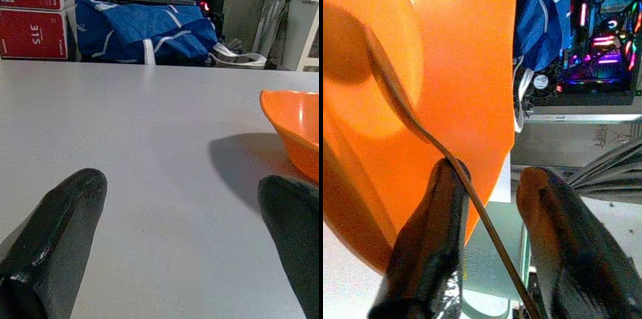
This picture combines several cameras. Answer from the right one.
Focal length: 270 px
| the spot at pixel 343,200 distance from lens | 2.7 inches |
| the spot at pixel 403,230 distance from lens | 2.5 inches |
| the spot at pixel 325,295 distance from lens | 5.1 inches |
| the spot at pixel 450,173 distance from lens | 3.3 inches |
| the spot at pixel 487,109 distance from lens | 8.7 inches |
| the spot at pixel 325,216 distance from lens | 2.6 inches |
